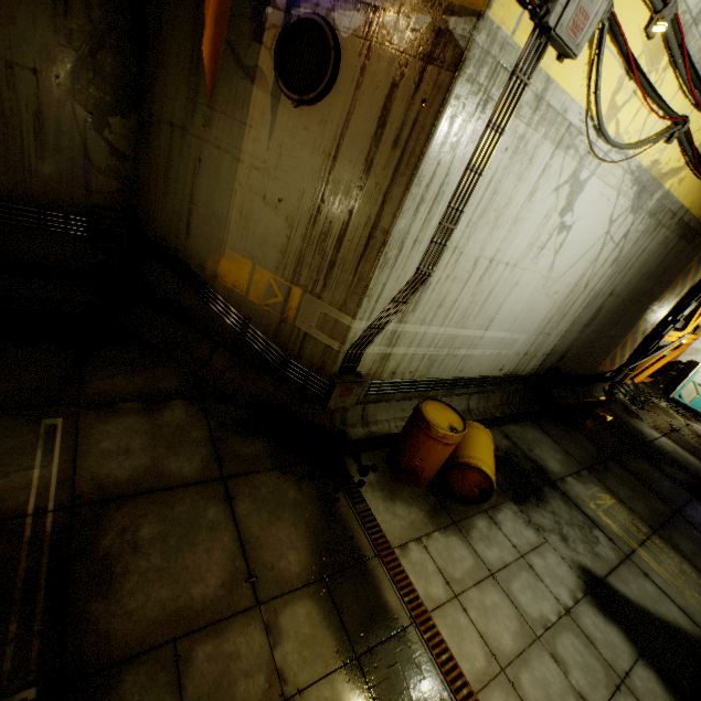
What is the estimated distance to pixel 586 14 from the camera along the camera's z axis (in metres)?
3.51

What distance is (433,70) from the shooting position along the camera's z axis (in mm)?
3536

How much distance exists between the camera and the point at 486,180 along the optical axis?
4424 mm

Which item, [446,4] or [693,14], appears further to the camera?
[693,14]

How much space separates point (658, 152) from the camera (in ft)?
19.0

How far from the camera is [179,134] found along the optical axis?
4.95m

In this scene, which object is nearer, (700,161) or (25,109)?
(25,109)

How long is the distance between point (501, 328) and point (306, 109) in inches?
195

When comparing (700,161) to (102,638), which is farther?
(700,161)

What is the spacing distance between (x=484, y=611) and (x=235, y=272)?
18.3 feet

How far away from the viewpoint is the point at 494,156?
4.26 metres

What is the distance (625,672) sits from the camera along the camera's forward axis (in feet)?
14.0

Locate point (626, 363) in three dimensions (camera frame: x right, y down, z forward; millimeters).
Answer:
(9354, 439, 11995)

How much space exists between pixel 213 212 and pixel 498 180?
155 inches

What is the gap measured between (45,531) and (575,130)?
24.7 feet

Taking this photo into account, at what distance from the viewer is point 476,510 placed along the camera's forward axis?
5.58m

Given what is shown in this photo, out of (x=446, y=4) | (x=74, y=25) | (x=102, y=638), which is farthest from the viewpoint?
(x=74, y=25)

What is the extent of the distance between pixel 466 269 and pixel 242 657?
520cm

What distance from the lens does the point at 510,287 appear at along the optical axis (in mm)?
6096

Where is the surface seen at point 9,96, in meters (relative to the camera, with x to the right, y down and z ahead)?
(-4.32, -3.22, 4.46)

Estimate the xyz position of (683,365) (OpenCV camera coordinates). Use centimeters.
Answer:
(1445, 66, 1534)

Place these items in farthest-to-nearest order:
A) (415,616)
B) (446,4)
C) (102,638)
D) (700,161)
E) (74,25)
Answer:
(700,161), (74,25), (415,616), (446,4), (102,638)

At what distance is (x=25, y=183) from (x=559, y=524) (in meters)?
9.79
